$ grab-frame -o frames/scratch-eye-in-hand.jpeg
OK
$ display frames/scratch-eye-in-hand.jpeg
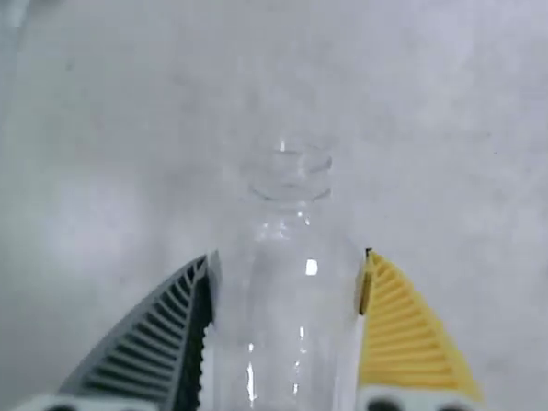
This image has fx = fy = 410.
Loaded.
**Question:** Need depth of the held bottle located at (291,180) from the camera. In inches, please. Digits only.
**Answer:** 5.8

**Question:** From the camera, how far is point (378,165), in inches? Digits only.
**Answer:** 6.0

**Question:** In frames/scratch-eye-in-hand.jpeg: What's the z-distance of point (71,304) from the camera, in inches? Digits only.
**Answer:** 6.5

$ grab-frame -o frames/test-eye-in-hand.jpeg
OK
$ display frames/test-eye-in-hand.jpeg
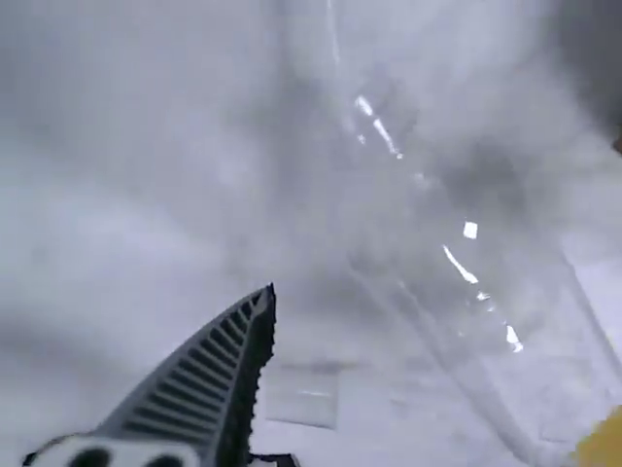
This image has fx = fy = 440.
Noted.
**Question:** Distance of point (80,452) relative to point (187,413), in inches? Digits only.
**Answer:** 0.7

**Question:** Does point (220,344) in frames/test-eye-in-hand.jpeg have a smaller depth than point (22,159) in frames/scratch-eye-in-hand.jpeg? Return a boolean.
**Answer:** true

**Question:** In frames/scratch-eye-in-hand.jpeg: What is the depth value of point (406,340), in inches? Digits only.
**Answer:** 3.7

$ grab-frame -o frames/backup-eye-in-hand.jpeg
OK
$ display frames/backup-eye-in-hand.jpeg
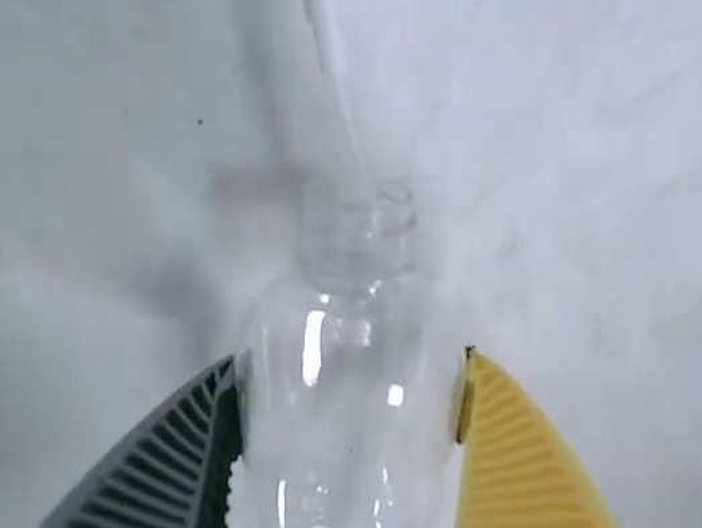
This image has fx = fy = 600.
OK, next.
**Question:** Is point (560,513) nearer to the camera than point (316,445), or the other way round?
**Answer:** point (560,513)

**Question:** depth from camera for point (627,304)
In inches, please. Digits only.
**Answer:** 5.4

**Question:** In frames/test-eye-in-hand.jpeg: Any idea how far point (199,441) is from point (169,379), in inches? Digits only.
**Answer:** 0.6

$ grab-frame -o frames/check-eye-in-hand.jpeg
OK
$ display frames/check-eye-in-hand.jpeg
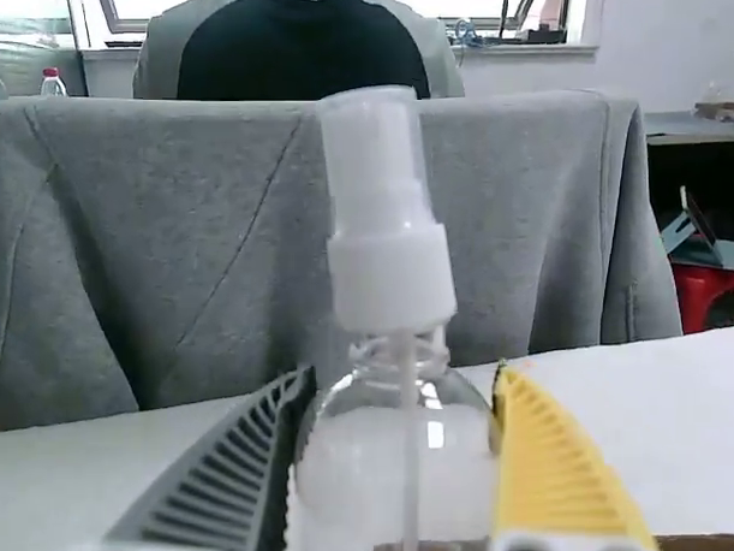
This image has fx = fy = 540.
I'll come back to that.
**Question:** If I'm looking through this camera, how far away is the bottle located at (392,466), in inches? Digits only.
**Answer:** 3.9

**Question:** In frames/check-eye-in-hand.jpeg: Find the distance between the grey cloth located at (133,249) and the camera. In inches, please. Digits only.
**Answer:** 13.7

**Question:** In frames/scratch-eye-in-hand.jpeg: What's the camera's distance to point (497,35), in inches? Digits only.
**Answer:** 5.6

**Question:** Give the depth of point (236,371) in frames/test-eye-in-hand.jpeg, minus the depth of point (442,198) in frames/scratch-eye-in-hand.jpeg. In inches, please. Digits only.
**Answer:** -2.4

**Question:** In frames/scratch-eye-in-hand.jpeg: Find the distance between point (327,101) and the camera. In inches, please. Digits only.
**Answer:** 5.8

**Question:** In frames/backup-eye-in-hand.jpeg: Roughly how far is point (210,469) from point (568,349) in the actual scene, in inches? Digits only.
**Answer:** 3.4

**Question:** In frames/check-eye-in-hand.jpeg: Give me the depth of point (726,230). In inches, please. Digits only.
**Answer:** 68.5

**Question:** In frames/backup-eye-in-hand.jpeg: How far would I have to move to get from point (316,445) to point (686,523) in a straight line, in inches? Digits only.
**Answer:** 4.3

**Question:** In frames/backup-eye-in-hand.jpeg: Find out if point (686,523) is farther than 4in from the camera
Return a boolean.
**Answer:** true

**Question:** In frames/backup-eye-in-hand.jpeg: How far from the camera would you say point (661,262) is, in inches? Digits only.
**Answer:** 5.2

